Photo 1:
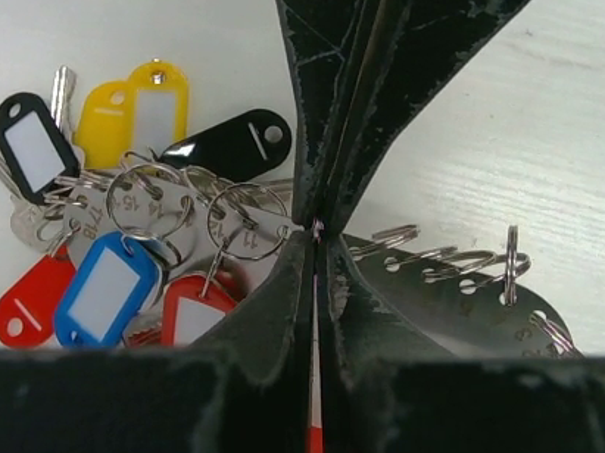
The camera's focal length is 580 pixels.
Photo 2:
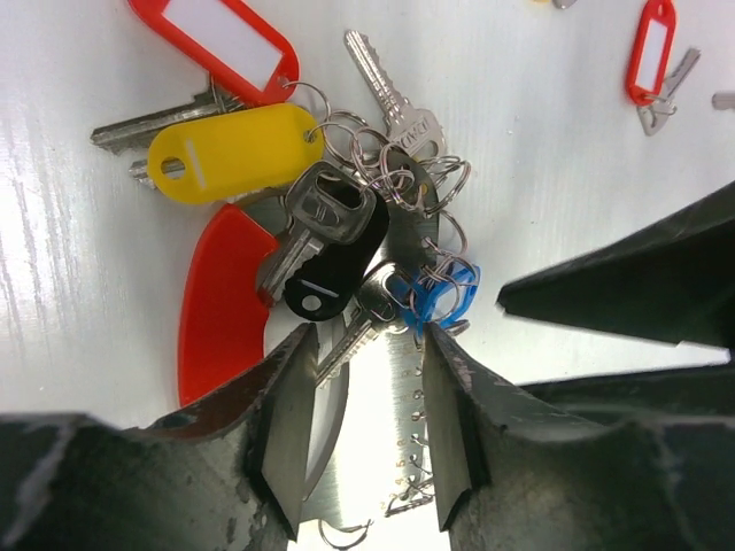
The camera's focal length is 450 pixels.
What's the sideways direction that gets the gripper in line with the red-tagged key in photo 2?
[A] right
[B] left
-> [B] left
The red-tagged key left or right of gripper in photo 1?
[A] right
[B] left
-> [B] left
